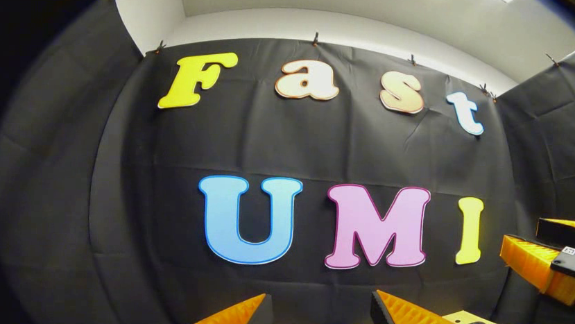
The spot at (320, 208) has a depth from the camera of 0.651m.
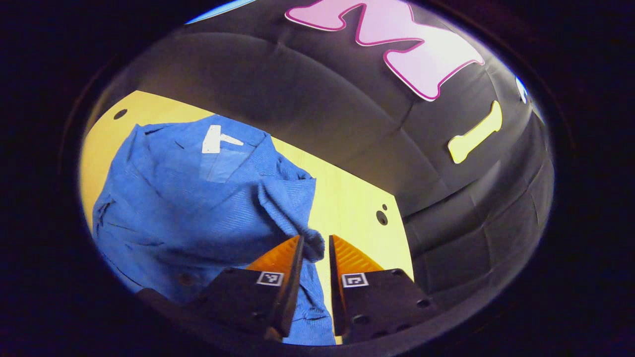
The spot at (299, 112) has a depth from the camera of 0.296m.
